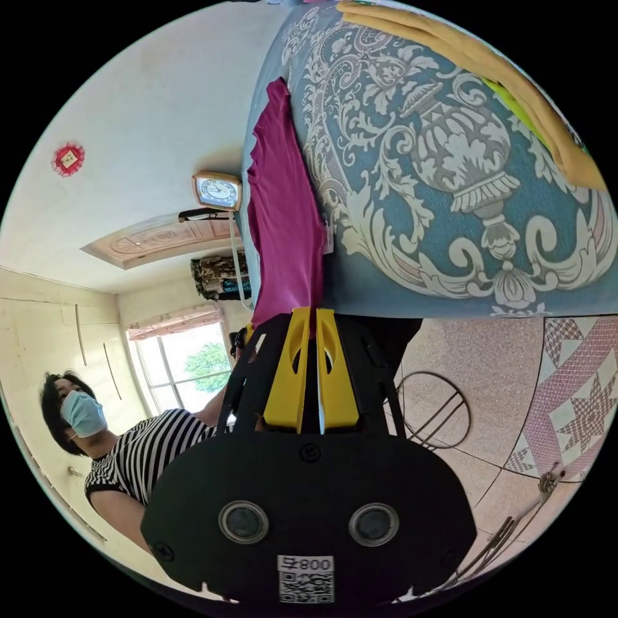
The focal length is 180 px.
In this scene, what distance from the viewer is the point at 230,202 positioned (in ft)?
3.82

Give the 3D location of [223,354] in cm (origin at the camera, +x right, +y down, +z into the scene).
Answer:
(-181.4, 81.7, 362.3)

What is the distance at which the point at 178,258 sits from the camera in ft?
7.54

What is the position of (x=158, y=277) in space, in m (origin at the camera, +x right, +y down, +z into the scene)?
(-2.860, -0.756, 2.730)

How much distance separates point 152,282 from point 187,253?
5.219 ft

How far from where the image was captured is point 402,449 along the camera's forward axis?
0.04 m

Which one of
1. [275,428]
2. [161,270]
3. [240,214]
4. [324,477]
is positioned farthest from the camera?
[161,270]

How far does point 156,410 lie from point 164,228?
4250mm

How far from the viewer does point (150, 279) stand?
2.69 metres

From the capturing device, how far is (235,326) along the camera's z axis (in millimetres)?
3506

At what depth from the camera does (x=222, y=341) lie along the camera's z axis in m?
3.59

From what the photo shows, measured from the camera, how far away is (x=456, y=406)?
2.087 feet

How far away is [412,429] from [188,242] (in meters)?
3.17

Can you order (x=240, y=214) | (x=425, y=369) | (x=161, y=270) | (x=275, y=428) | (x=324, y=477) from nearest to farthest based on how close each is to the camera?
(x=324, y=477) < (x=275, y=428) < (x=425, y=369) < (x=240, y=214) < (x=161, y=270)

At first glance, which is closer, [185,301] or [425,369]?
[425,369]

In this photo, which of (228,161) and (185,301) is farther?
(185,301)

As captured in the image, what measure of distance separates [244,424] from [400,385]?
1.23 m

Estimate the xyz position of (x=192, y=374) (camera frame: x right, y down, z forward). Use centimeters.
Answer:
(-258.6, 130.0, 347.8)

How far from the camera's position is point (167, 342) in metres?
3.28

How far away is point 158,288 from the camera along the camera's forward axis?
301.9 centimetres

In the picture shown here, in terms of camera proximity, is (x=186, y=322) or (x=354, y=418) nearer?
(x=354, y=418)

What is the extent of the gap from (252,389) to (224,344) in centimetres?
391.5

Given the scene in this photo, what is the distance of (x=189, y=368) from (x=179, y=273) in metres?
2.07
